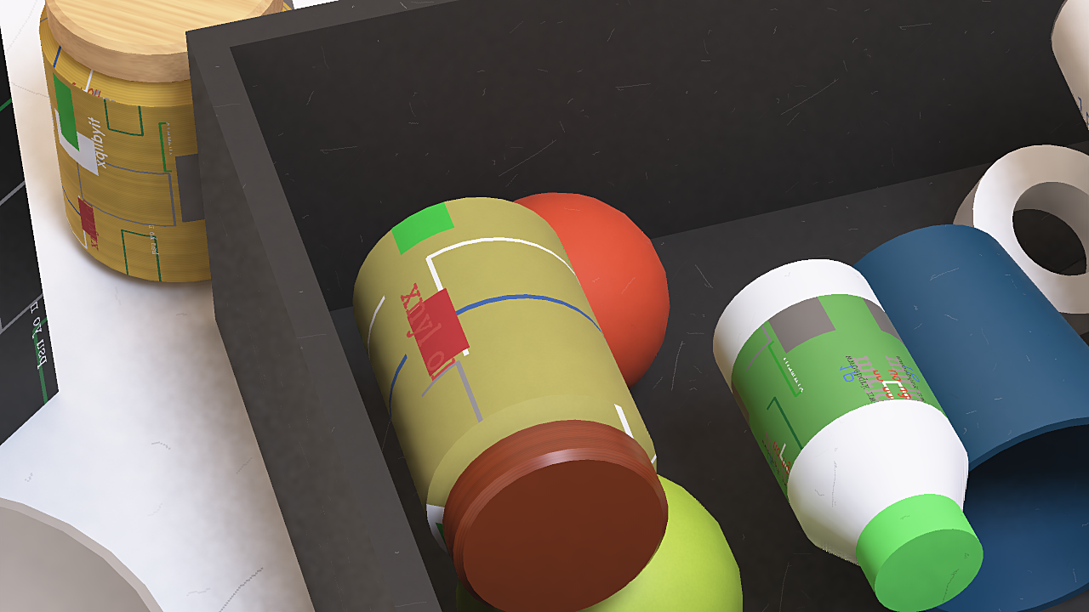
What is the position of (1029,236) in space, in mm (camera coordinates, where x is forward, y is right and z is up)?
(1006, 156, 22)

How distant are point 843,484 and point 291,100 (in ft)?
0.699

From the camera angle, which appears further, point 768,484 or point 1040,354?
point 768,484

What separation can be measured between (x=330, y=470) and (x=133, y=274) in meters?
0.201

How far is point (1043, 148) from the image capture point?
967 millimetres

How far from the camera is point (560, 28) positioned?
3.041 feet

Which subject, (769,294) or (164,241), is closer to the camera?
(769,294)

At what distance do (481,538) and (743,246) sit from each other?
25.8 cm

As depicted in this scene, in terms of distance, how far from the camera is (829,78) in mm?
978

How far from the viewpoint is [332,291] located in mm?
975

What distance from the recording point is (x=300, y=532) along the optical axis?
89.5 centimetres

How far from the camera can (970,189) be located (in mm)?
1021

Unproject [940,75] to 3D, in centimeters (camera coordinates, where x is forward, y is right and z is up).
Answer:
(99.3, 12.6, 7.3)

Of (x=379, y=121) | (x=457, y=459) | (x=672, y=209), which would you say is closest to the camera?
(x=457, y=459)

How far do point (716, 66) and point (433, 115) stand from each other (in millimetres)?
90

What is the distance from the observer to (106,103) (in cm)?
93.5

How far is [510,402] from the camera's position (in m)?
0.773

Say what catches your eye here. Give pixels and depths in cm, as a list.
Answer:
- bottle (851, 430): 81.0 cm
